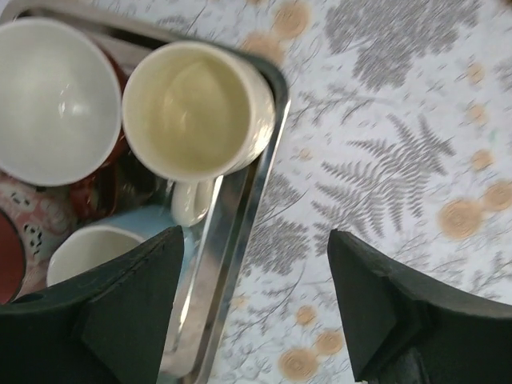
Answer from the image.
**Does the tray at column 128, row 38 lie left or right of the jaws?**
left

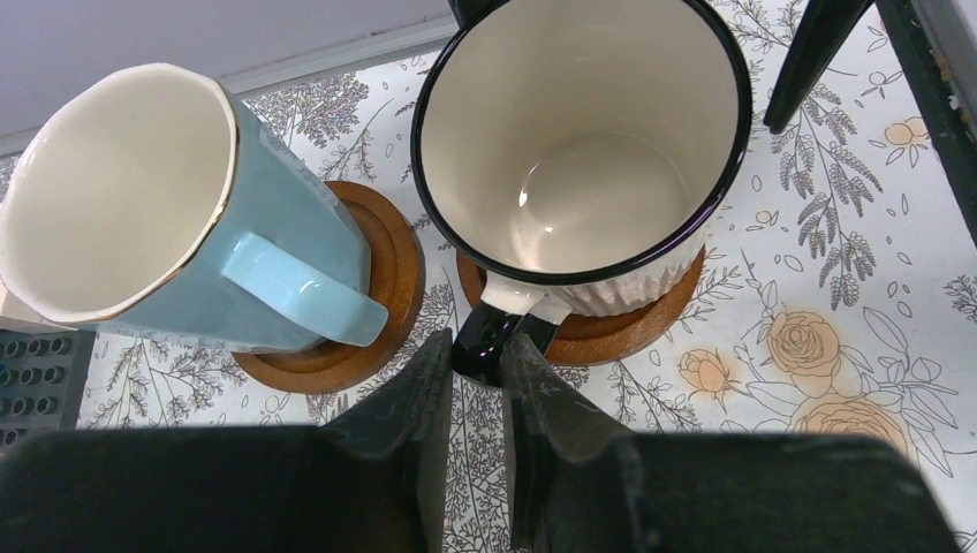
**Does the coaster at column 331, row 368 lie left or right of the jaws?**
left

